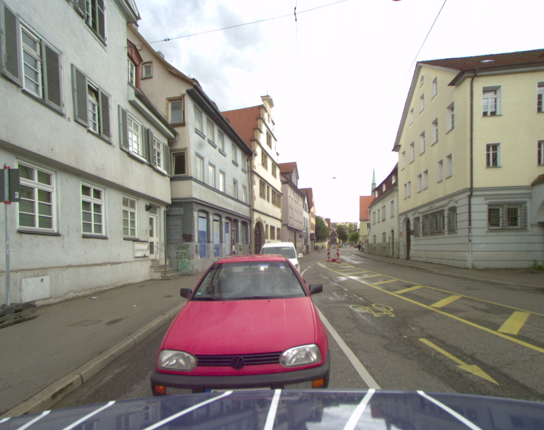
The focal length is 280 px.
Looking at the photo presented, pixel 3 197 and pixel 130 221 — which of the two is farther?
pixel 130 221

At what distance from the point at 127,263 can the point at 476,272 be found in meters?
14.8

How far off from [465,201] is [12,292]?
20421 millimetres

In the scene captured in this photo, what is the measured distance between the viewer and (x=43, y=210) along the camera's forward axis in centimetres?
732

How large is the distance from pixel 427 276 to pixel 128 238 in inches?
497

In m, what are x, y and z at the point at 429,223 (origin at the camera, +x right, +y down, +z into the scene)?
(9.49, 0.57, 16.57)

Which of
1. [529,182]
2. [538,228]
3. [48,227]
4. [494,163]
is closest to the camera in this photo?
[48,227]

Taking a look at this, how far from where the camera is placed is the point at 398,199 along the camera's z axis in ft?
68.3

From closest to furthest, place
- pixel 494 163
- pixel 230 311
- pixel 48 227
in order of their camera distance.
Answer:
pixel 230 311 → pixel 48 227 → pixel 494 163

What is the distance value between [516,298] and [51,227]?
12.5 m

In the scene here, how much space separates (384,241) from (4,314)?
23.7 m

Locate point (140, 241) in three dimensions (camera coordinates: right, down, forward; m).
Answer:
(-5.46, 1.18, 11.63)

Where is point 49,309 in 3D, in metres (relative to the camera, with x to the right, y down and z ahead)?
(-5.55, 2.37, 6.80)

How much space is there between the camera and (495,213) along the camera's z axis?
16.1 metres

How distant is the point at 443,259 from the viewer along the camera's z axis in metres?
16.2

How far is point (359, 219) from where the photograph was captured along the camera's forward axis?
1265 inches

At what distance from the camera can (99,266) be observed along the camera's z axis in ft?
29.4

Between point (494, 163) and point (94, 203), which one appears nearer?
point (94, 203)

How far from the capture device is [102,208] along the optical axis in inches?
373

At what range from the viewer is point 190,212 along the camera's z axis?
1443 centimetres

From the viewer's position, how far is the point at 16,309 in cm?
595

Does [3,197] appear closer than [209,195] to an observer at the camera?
Yes

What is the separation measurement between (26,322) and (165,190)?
8655 mm
